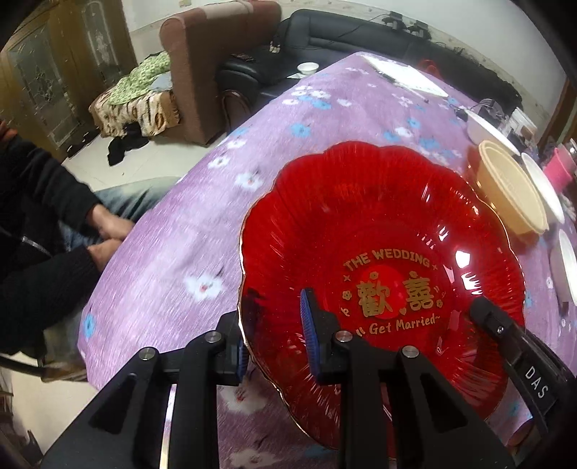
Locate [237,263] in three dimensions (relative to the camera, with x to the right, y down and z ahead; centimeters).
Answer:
(-2.6, 1.7, 14.2)

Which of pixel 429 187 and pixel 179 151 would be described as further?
pixel 179 151

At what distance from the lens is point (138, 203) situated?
0.39m

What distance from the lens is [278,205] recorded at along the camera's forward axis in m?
0.12

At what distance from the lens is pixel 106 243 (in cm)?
32.5

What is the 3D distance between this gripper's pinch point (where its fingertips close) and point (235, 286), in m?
0.03

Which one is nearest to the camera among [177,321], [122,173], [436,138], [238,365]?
[238,365]

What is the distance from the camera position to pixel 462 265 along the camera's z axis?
0.429 ft

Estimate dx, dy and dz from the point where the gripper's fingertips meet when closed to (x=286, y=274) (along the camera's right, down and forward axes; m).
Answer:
(0.005, -0.014, -0.008)

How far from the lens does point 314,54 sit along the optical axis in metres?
1.05

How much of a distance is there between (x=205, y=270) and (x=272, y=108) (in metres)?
0.21

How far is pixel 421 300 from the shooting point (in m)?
0.13

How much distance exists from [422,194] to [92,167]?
220.2 cm

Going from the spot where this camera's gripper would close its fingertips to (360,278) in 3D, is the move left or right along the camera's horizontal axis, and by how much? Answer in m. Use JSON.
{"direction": "right", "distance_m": 0.054}

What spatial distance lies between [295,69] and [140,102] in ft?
3.55

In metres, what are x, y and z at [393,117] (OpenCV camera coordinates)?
(0.164, -0.170, 0.252)

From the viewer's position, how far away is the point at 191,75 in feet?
2.85

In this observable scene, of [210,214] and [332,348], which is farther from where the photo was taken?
[210,214]

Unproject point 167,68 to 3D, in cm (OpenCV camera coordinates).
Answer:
(-78.8, -120.9, 110.6)

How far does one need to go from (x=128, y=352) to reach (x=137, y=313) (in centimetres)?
2.8

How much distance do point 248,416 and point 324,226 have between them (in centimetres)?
12.5

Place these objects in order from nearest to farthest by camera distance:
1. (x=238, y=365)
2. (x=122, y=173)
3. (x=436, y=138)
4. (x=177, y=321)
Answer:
1. (x=238, y=365)
2. (x=177, y=321)
3. (x=436, y=138)
4. (x=122, y=173)

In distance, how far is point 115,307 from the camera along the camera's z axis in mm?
122

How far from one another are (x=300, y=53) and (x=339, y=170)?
147.8cm

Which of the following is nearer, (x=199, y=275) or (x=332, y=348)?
(x=332, y=348)

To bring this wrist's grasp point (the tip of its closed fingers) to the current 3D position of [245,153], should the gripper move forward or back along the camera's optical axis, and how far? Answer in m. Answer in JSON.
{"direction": "forward", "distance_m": 0.062}

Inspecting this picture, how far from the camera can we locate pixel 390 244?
14.9cm
